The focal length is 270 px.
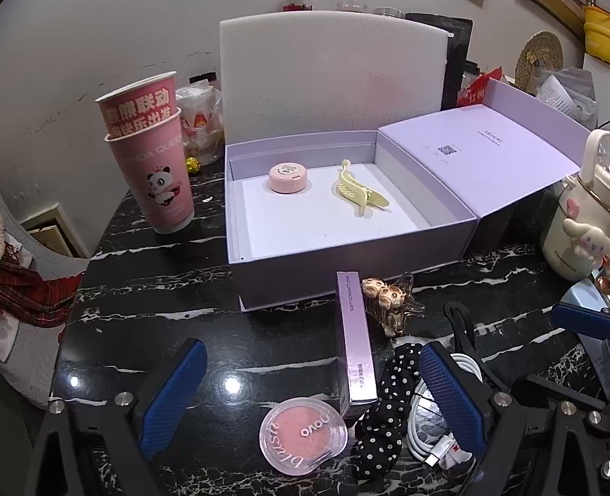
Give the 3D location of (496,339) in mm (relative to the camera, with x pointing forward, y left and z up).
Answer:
(186, -171, -79)

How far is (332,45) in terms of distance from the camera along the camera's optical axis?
0.30 metres

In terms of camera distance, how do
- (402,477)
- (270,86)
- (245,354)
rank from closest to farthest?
(402,477), (245,354), (270,86)

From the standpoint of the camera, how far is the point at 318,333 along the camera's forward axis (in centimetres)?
20.3

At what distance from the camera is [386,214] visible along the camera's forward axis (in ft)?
1.00

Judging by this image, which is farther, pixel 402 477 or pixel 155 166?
pixel 155 166

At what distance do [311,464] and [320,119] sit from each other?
0.41 meters

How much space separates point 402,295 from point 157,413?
6.48 inches

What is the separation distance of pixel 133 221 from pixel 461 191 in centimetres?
40.4

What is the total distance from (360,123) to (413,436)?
0.40 metres

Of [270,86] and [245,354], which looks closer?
[245,354]

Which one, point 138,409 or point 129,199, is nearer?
point 138,409

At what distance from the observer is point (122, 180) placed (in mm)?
595

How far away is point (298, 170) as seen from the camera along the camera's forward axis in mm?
335

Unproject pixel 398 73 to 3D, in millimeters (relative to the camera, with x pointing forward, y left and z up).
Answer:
(327, -137, 264)

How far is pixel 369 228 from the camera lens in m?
0.29

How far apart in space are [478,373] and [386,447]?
0.267 feet

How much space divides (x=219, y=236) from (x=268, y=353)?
15.0 cm

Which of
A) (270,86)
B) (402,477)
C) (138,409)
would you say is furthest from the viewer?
(270,86)

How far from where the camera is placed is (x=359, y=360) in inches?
5.33

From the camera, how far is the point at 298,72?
1.083 feet

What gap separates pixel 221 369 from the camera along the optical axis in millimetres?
181

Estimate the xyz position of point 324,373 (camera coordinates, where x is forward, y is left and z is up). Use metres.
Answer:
(0.179, -0.014, -0.090)
